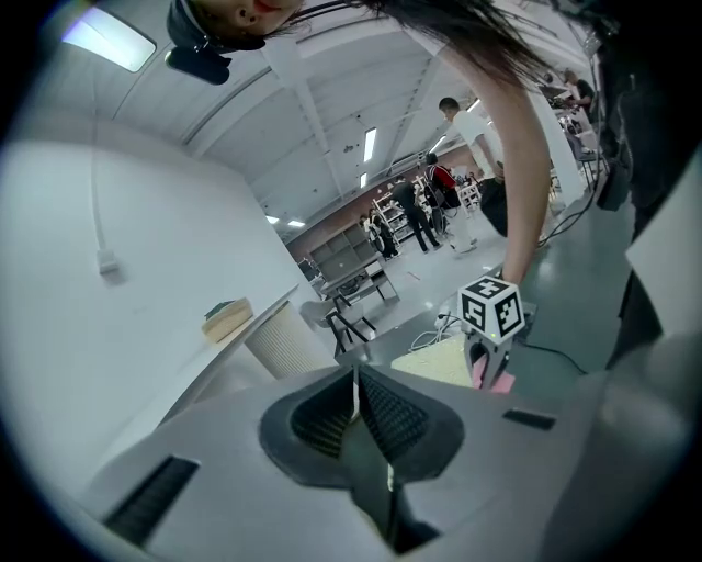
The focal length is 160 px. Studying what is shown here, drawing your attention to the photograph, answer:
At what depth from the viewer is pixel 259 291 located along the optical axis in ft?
4.276

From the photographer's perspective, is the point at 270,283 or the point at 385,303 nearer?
the point at 270,283

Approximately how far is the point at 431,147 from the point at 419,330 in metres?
5.840

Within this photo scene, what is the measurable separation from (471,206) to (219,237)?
6.194 meters

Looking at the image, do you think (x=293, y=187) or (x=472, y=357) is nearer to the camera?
(x=472, y=357)

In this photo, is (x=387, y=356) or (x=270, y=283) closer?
(x=387, y=356)

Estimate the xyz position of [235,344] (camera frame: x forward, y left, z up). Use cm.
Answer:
(33.3, 27.7, -14.6)

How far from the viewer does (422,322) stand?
1.210m

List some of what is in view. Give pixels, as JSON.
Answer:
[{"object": "cloth", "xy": [497, 380]}]

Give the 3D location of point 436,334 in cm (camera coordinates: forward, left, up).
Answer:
(100.2, -55.8, -34.1)

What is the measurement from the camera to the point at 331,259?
8.358ft

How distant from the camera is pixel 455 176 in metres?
2.020

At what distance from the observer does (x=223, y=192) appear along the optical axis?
1.374m

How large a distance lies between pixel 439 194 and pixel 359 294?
192.8 cm

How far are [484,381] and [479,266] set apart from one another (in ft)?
7.547

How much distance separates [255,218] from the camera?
5.966 ft

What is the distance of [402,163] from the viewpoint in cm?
429.2

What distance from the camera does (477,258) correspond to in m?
2.094
